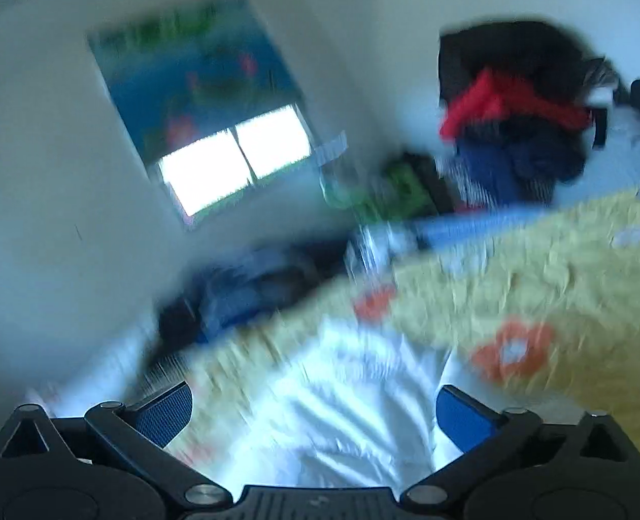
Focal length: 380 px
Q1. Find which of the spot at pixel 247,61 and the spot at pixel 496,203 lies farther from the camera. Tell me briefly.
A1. The spot at pixel 247,61 lies farther out.

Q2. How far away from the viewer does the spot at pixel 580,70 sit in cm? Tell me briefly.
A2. Estimated at 119 cm.

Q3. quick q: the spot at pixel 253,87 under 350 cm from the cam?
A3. yep

